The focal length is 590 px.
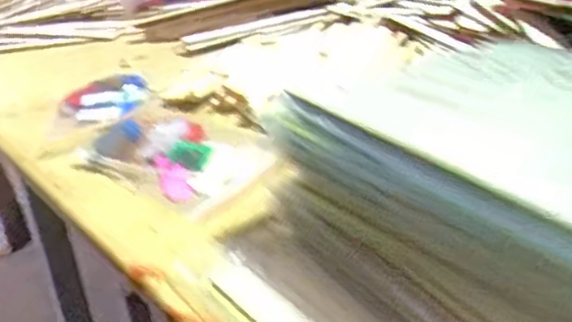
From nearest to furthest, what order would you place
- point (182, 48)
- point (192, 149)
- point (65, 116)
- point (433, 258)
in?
1. point (433, 258)
2. point (192, 149)
3. point (65, 116)
4. point (182, 48)

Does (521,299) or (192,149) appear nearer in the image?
(521,299)

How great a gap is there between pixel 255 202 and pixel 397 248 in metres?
0.096

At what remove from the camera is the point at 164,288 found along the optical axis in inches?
9.80

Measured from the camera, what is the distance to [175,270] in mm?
258

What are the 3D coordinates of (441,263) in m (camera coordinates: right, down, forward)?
(0.048, 0.032, 0.182)

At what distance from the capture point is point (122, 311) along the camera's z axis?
97.6 centimetres

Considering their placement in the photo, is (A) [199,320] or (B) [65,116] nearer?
(A) [199,320]

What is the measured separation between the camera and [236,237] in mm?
273

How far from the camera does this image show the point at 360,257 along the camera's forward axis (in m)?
0.219

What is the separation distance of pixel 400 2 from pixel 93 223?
39.0cm

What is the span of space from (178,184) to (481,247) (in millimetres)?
199

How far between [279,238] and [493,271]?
11.3 cm

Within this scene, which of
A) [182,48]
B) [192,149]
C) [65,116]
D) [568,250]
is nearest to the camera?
[568,250]

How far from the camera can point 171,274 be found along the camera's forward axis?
255 millimetres

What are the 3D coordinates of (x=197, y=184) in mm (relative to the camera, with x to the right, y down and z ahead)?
(-48, 13, 325)

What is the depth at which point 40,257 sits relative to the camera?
3.072 feet

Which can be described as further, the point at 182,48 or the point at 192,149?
the point at 182,48

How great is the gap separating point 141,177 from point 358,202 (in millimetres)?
163

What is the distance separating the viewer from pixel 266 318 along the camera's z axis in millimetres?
222

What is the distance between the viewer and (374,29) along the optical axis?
0.491 meters

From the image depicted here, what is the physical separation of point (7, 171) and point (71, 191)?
25.64 inches

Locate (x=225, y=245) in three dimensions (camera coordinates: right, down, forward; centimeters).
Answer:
(-2.8, 3.9, 27.2)
